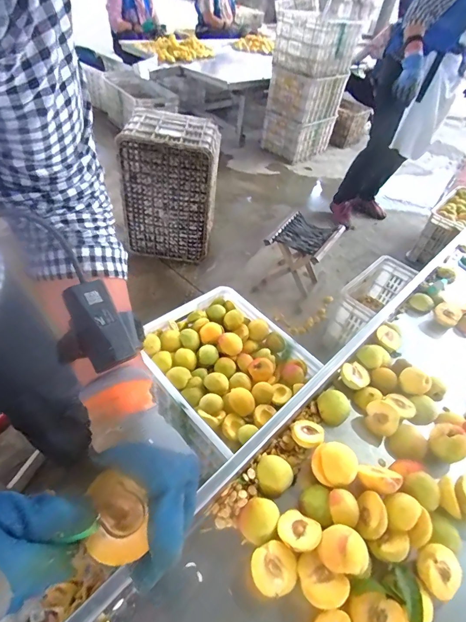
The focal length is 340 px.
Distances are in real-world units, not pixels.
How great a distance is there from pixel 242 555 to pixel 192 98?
2589 millimetres

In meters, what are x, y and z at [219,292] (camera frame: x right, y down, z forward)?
(-0.041, -0.055, 1.021)

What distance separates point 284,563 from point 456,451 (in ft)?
1.11

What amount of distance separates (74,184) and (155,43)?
240.6 centimetres

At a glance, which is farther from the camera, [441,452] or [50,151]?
[441,452]

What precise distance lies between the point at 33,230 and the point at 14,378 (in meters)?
0.34

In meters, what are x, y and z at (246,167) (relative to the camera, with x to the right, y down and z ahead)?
(0.090, -0.926, 2.201)

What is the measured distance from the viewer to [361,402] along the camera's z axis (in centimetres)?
66.2

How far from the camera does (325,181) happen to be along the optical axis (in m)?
2.34

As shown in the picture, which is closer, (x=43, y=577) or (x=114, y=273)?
(x=43, y=577)

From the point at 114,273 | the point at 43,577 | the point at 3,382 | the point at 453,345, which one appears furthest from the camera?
the point at 453,345

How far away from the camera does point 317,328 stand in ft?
4.08

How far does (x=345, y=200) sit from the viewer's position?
182.1 centimetres

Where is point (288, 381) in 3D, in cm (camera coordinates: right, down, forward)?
(13.9, 17.8, 86.0)

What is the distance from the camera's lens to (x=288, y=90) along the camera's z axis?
1838 millimetres

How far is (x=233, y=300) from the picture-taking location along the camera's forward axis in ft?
3.32

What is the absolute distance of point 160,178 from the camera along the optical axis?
122.4 centimetres

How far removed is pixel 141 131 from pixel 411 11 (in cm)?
96.7

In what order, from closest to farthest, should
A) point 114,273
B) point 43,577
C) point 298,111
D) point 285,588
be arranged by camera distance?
point 43,577 < point 114,273 < point 285,588 < point 298,111

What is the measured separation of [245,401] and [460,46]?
50.49 inches

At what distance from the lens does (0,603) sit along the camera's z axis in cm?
22.4

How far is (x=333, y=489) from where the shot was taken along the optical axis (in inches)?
20.27

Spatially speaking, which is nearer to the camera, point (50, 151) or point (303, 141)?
point (50, 151)
